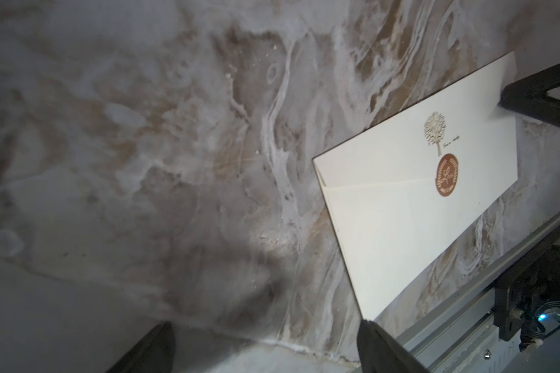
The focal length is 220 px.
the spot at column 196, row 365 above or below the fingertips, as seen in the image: below
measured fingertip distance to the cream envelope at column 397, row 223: 11.4 centimetres
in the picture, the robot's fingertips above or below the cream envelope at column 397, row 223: below
